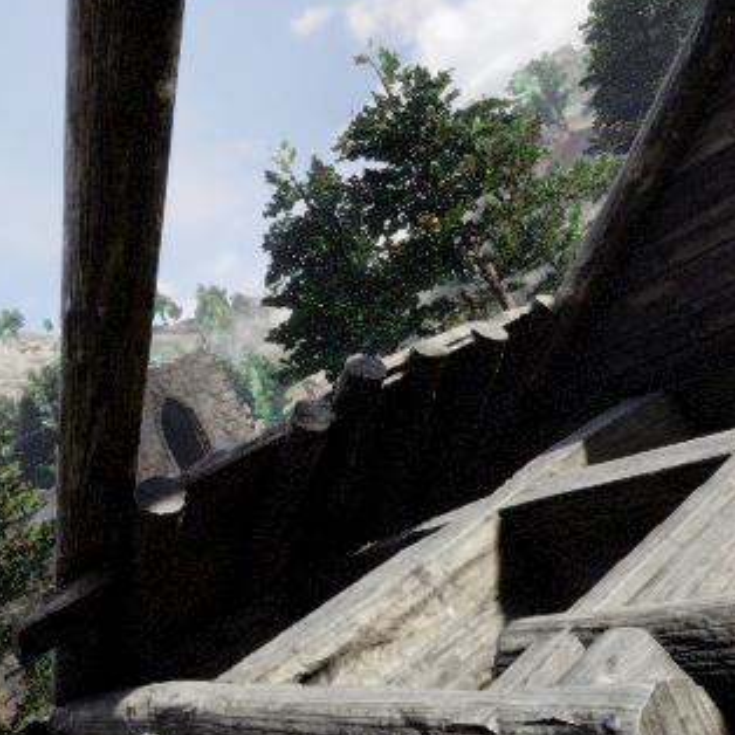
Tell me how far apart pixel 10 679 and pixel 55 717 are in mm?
23369

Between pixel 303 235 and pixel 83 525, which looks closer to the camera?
pixel 83 525

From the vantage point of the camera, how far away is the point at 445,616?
171 inches

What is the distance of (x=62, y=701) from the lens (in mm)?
5167

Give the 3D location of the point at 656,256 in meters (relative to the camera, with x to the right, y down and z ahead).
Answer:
(2.29, -0.94, 6.52)

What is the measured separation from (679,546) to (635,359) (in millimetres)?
4276

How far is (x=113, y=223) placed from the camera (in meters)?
3.11

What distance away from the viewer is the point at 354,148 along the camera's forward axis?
13.8 metres

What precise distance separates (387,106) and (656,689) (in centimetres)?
1273

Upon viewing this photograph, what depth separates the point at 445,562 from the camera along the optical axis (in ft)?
14.6

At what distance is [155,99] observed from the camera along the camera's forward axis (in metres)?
2.89

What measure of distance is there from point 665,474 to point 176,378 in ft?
90.4

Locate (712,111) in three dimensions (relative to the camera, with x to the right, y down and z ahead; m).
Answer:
(2.52, -1.95, 5.96)

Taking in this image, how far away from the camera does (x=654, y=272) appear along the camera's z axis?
21.5 feet

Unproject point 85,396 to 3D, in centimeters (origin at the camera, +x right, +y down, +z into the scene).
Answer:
(-143, 14, 362)

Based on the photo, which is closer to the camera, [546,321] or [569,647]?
[569,647]

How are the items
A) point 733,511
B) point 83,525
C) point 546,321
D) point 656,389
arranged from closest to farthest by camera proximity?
point 733,511 → point 83,525 → point 656,389 → point 546,321

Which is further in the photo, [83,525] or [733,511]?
[83,525]

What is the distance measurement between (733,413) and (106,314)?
16.4ft

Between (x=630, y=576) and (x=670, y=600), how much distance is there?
0.94ft

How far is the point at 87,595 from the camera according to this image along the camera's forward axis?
4.20 m

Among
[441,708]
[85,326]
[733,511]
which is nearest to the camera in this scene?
[441,708]
